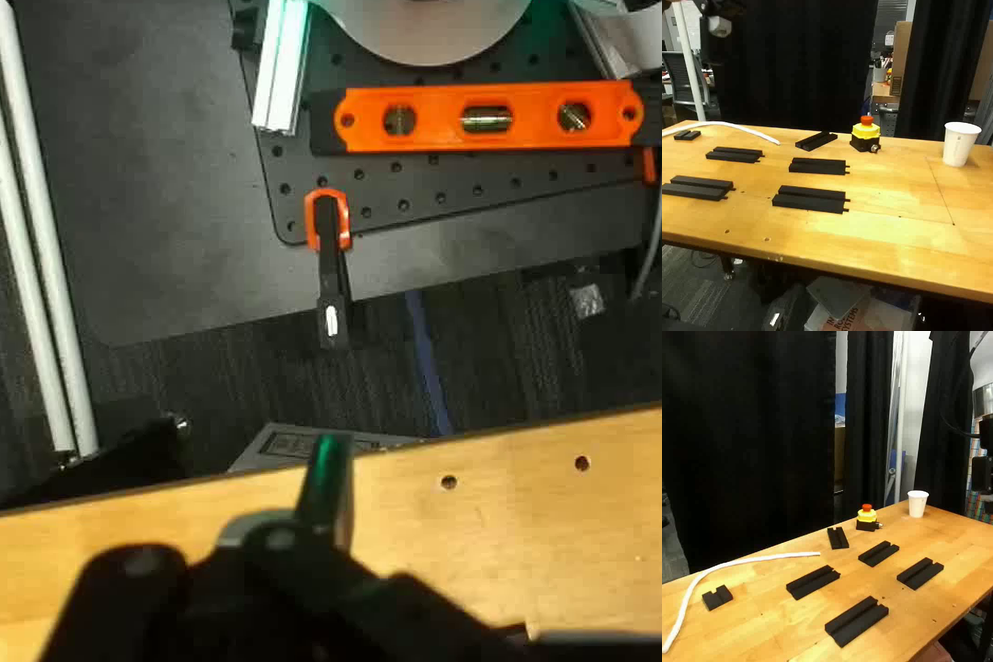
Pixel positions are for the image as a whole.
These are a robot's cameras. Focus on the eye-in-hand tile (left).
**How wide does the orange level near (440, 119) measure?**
Maybe 4.3 centimetres.

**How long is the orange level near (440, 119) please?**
My estimate is 20.4 centimetres.

